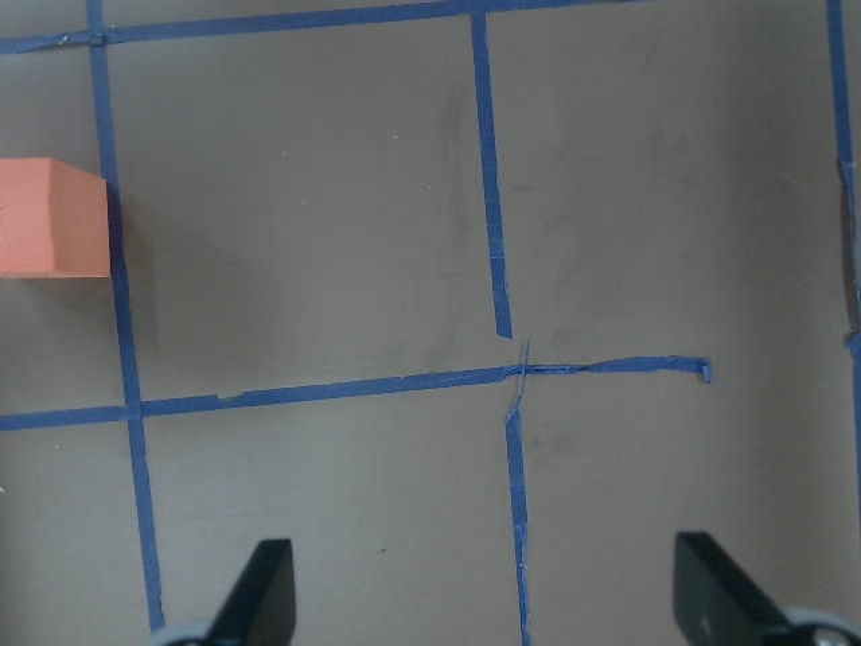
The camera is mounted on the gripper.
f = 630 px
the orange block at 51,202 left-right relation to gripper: left
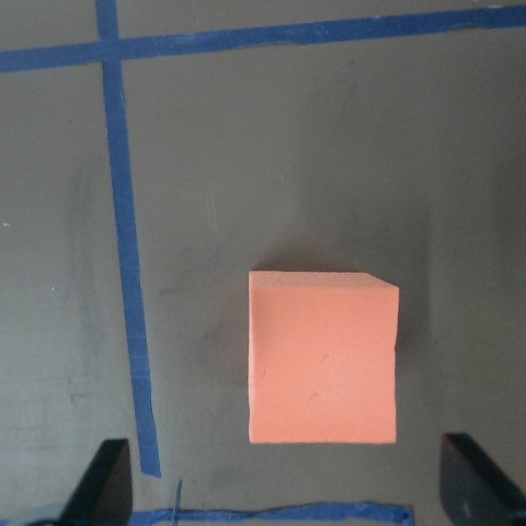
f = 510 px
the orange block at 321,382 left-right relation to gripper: right
